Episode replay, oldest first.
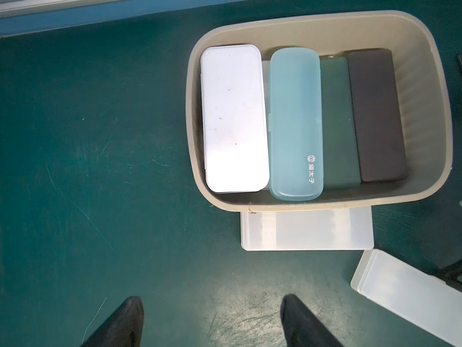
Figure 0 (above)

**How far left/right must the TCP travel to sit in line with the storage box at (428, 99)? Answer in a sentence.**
To be in line with the storage box at (428, 99), the fingertips should slide 30.0cm to the right.

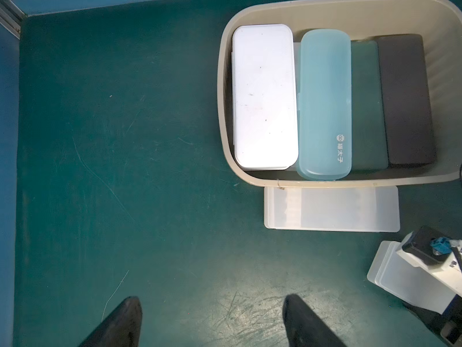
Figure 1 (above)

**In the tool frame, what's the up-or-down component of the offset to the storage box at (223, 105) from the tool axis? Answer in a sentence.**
Measured in the wrist cam image, the storage box at (223, 105)'s vertical distance from the end effector's aim line is 5.1cm up.

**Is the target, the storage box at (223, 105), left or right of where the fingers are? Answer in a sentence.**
Aligning the TCP with the storage box at (223, 105) requires a shift to the right.

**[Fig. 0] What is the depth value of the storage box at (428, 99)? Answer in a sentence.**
The storage box at (428, 99) has a depth from the camera of 27.1cm.

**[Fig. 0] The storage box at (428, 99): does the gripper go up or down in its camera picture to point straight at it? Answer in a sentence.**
In the gripper's camera frame, the direction toward the storage box at (428, 99) is up.

